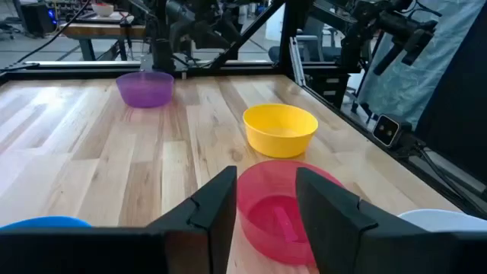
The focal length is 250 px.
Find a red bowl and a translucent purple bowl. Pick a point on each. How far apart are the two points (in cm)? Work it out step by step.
Red bowl: pixel (264, 213), depth: about 29.2 cm
Translucent purple bowl: pixel (146, 95), depth: about 51.8 cm
Offset across the image: about 29.3 cm
Depth offset = 51.8 - 29.2 = 22.6 cm
Distance = sqrt(offset across the image^2 + depth offset^2) = sqrt(29.3^2 + 22.6^2) = 37.0 cm
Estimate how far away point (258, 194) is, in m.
0.308
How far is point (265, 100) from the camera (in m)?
0.601
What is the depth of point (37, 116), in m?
0.468
